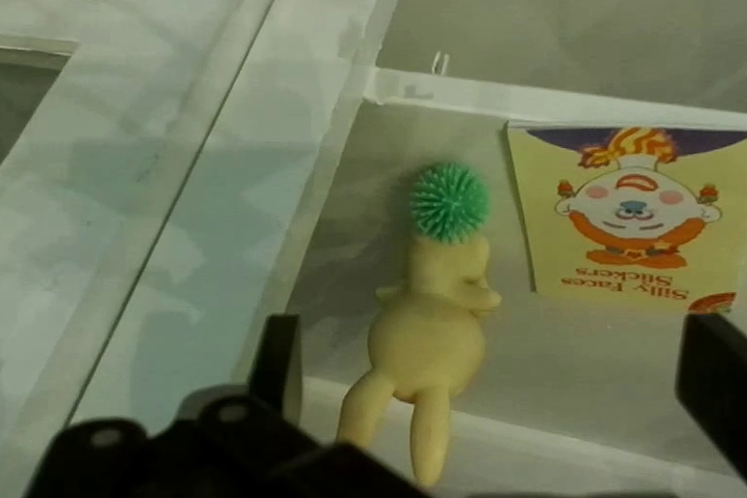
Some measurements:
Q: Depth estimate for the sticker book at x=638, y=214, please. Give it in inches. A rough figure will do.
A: Estimated at 13 in.
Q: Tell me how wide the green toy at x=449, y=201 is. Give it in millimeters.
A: Maybe 38 mm.
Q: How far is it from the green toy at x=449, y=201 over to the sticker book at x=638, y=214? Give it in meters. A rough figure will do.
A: Somewhere around 0.09 m.
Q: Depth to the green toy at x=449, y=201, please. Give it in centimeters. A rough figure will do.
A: I'd estimate 33 cm.
